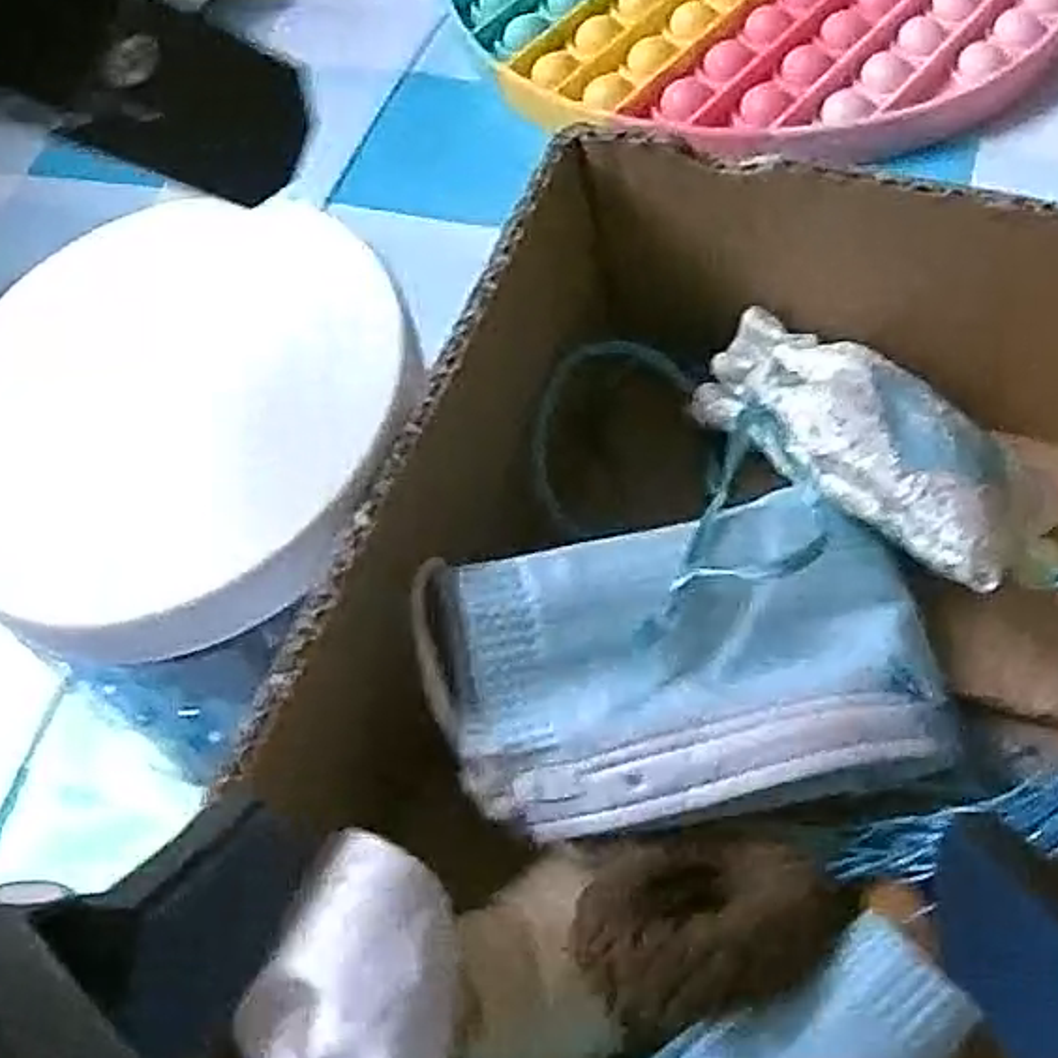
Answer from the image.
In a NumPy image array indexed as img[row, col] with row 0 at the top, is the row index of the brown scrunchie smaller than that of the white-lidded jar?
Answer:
No.
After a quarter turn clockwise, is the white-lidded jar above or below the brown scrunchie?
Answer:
Above.
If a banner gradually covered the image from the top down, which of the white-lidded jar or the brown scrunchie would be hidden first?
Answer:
The white-lidded jar.
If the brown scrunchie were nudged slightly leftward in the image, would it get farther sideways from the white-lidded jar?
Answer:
No.
